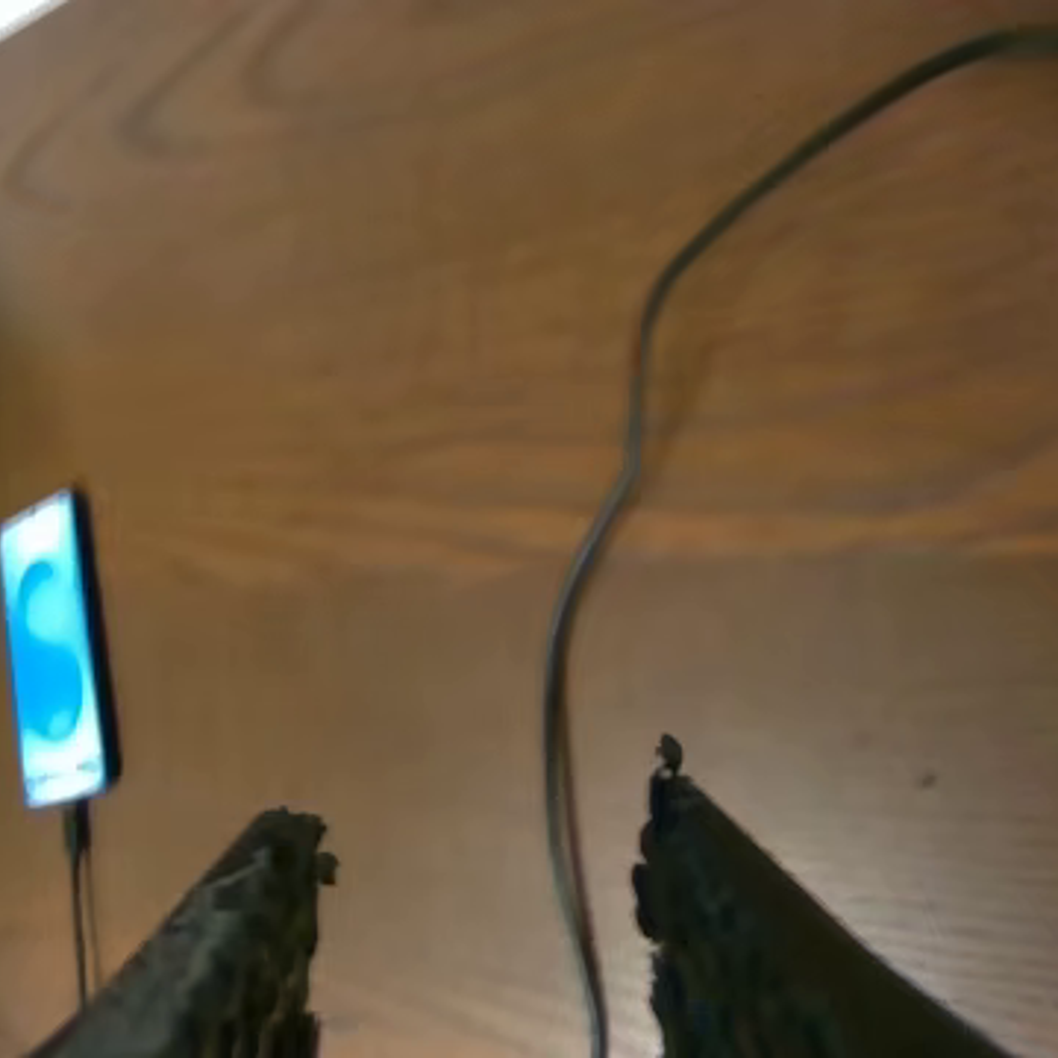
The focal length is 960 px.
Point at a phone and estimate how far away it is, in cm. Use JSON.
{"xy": [45, 545], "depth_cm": 51.7}
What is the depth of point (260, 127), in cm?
46.2
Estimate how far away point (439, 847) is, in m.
0.372
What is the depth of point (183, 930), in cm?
6.9
